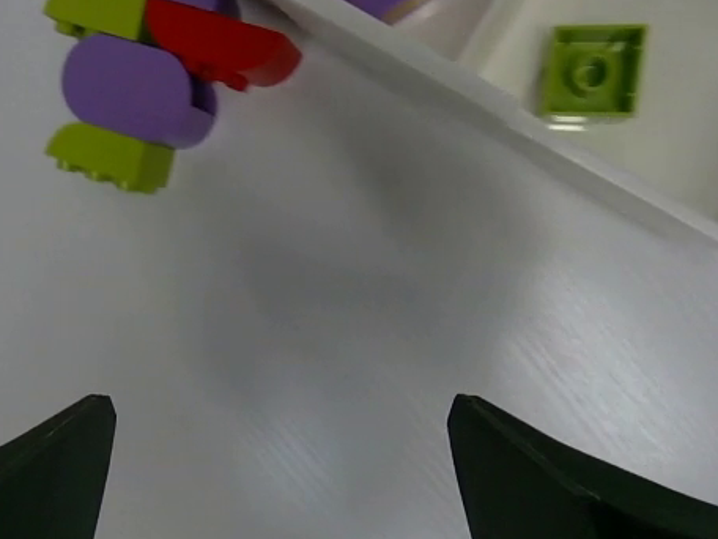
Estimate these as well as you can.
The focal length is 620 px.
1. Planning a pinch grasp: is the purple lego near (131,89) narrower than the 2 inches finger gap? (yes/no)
yes
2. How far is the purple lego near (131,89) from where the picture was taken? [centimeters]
26.4 centimeters
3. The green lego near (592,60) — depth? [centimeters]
22.9 centimeters
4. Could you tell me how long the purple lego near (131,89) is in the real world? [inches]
2.7 inches
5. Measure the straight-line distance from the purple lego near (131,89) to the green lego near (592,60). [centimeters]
18.4 centimeters
